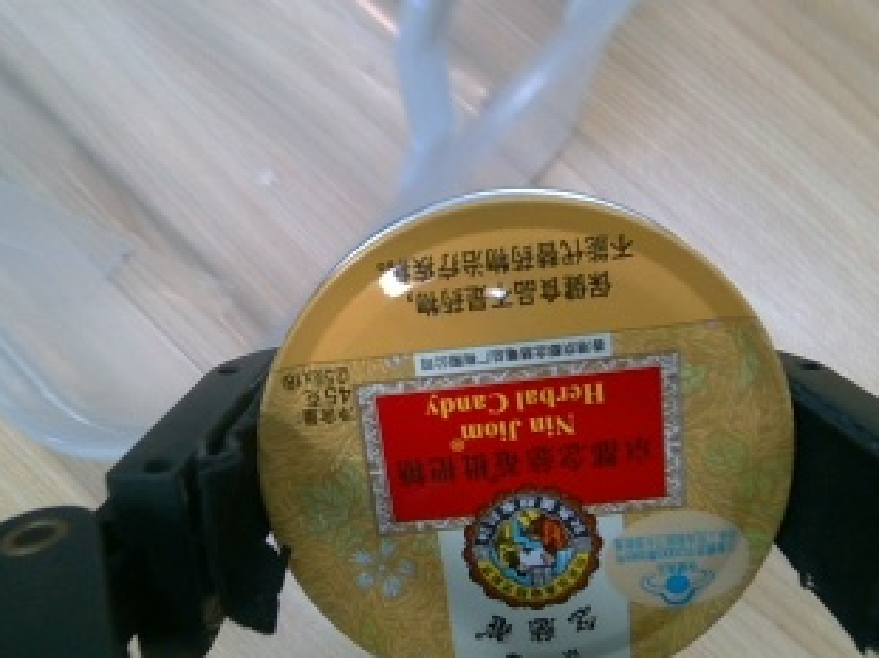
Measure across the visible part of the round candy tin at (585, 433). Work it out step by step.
True size ≈ 6.5 cm
Opposite edges: (261, 433), (789, 433)
Apparent size = 789 - 261 = 528 px
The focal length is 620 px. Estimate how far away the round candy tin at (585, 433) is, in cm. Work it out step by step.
Depth = focal length · true size / apparent size = 620 · 6.5 / 528 = 7.6 cm
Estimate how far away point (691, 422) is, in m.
0.075
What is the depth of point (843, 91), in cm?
23.1
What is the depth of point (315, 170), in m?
0.230
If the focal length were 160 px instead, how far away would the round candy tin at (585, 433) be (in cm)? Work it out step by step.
Depth = focal length · true size / apparent size = 160 · 6.5 / 528 = 2.0 cm
